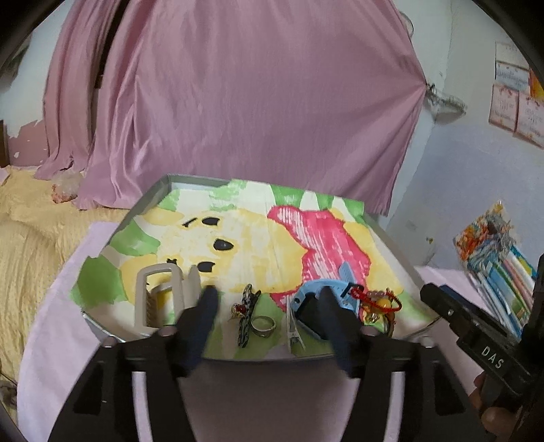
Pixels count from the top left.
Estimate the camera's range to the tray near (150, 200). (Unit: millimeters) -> 231 mm
